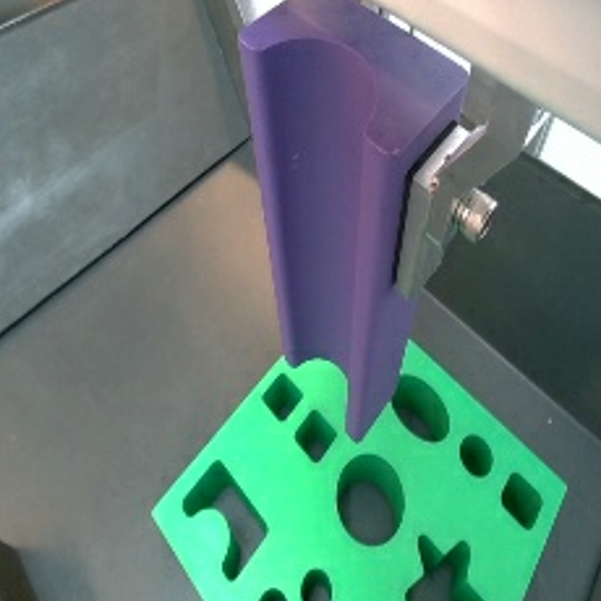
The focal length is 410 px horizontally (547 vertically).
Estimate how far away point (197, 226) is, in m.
0.510
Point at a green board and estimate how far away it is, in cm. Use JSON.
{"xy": [280, 508], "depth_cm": 30.6}
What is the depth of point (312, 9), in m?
0.125
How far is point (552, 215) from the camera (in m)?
0.324
